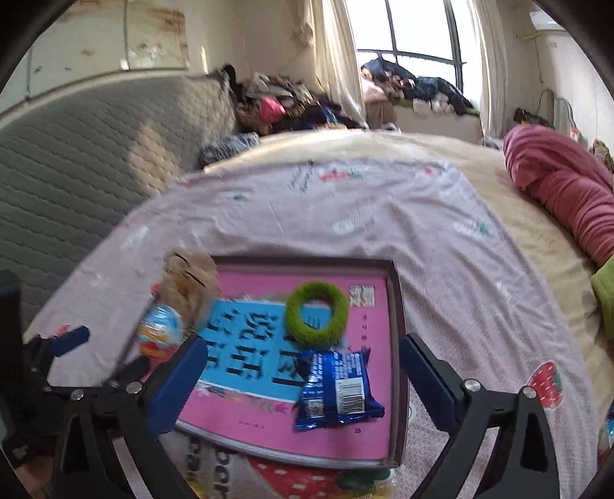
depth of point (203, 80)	39.7 in.
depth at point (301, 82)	69.9 in.
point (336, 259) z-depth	11.5 in.
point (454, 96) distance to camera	63.9 in.
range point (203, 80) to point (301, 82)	46.1 in.
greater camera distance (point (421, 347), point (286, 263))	Point (286, 263).
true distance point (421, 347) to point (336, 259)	8.0 in.
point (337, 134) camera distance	45.8 in.
